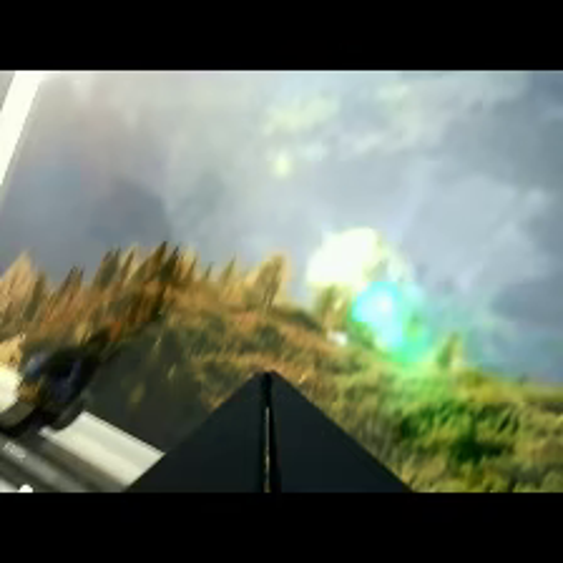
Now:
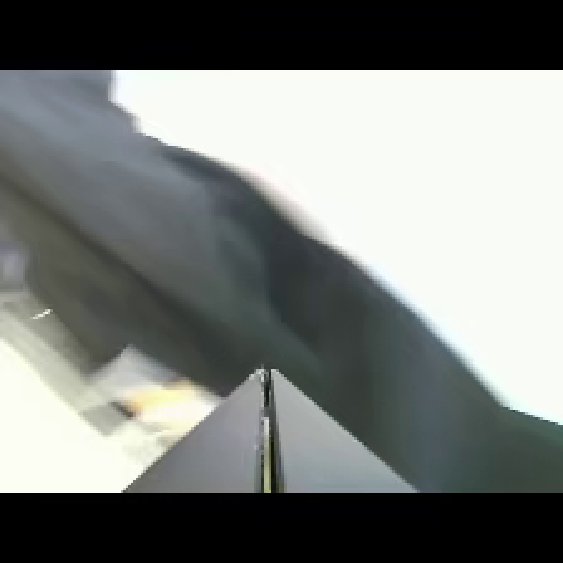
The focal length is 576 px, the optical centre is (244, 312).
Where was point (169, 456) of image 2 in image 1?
on the gripper
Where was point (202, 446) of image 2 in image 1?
on the gripper
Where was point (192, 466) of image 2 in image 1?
on the gripper
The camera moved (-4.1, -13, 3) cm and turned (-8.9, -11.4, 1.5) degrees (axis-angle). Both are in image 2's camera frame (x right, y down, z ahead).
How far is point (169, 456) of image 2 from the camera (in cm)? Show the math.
In image 1: it moves with the camera, so can't triangulate
Depth by eye ≈ 11.3 cm
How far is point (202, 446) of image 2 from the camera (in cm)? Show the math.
In image 1: it moves with the camera, so can't triangulate
Depth by eye ≈ 11.7 cm
